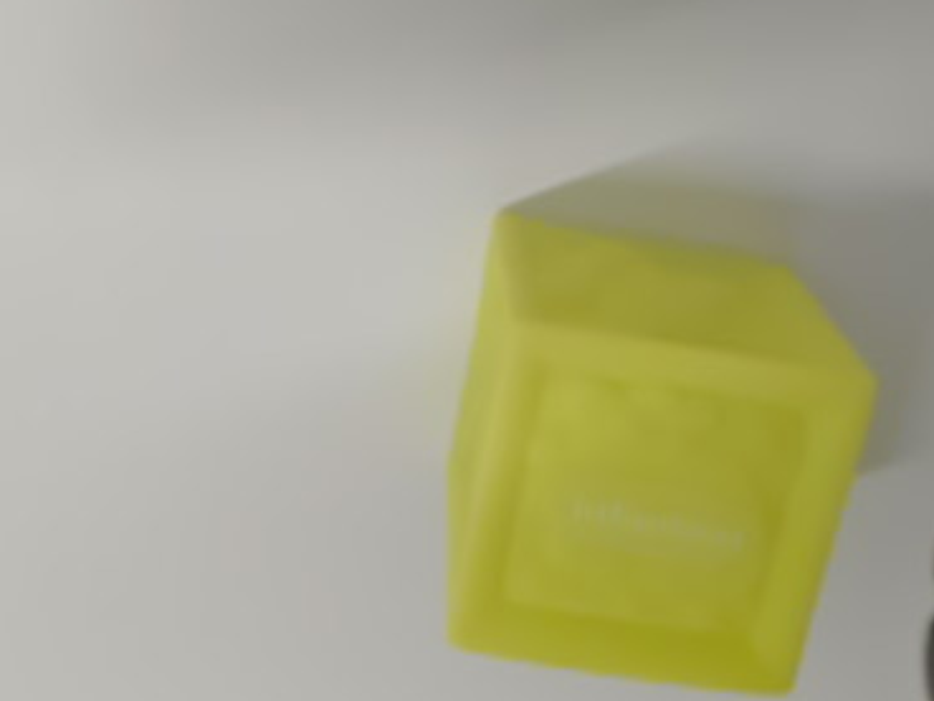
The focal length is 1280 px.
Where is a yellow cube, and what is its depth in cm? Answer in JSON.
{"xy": [666, 408], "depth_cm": 19.0}
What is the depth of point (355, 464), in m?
0.25
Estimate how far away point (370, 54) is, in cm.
22.6
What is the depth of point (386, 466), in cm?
25.1
